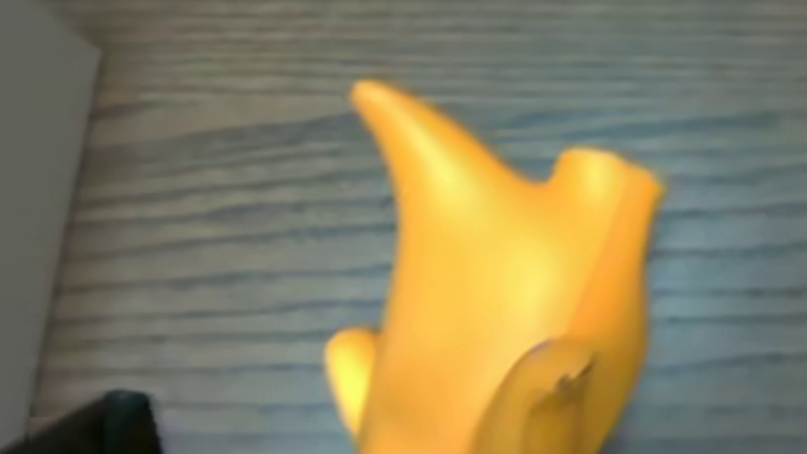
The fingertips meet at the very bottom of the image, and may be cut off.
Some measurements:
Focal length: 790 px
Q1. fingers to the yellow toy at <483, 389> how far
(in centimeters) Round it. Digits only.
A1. 6

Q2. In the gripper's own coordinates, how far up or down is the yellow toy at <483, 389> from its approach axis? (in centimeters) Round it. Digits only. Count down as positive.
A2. 3

